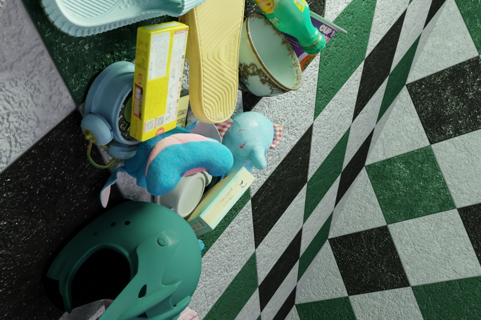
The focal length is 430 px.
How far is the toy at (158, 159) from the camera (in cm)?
66.0
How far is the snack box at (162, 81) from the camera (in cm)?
57.8
